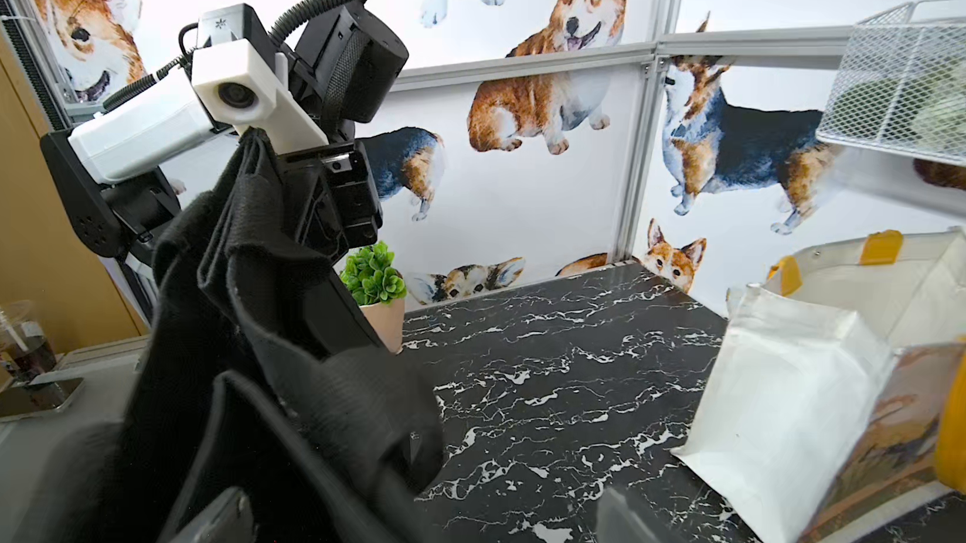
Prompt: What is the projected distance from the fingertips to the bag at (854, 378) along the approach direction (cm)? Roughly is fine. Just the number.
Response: 19

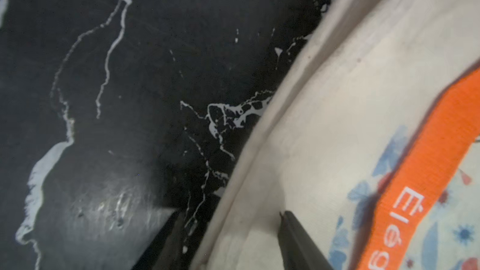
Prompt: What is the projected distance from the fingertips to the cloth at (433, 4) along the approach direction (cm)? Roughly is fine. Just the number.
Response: 3

